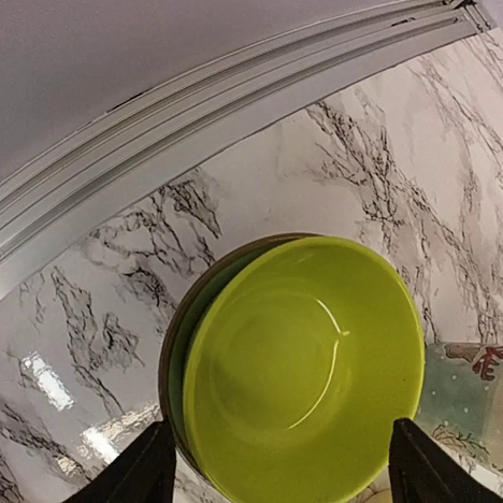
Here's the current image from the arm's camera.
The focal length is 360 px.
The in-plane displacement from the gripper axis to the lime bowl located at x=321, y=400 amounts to 0.021 m right and 0.049 m down.
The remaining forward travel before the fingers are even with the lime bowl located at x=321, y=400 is 0.060 m.
